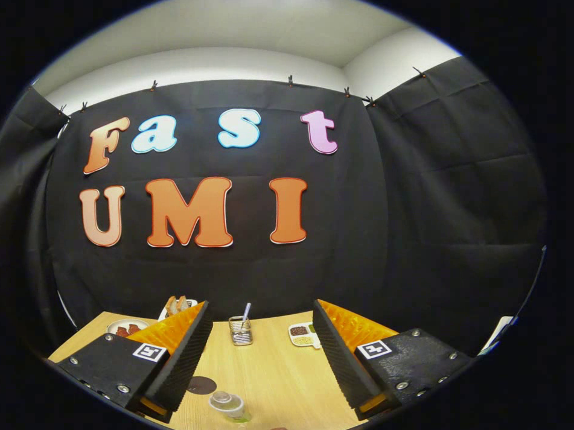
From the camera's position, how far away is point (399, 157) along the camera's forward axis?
87.1 centimetres

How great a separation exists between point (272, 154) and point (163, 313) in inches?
30.68

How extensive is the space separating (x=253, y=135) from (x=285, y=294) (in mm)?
773

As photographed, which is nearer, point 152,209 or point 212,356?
point 212,356

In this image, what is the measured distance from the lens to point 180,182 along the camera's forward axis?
665 millimetres

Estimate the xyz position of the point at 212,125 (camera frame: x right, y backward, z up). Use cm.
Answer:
(-30.5, -72.2, 44.4)

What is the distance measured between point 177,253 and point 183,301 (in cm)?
22.1

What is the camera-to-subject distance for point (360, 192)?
34.70 inches

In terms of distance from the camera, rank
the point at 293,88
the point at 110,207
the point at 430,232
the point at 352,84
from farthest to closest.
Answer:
the point at 352,84 → the point at 293,88 → the point at 430,232 → the point at 110,207

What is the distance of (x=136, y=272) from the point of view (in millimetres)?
600

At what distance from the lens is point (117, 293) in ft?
1.86

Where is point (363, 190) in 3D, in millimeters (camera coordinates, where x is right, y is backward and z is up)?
(366, -888, 133)

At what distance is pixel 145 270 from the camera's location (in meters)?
0.61

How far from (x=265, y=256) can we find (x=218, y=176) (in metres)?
0.39

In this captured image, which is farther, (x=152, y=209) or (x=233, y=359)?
(x=152, y=209)

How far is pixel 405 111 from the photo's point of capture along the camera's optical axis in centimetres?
79.7

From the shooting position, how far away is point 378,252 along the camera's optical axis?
34.68 inches

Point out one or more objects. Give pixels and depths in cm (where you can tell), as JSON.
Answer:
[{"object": "wire mesh holder", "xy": [241, 332]}, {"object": "wooden table", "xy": [268, 372]}, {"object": "plate", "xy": [126, 324], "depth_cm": 45.2}, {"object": "small clear bottle", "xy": [227, 403]}, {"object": "dark round coaster", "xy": [201, 385]}]
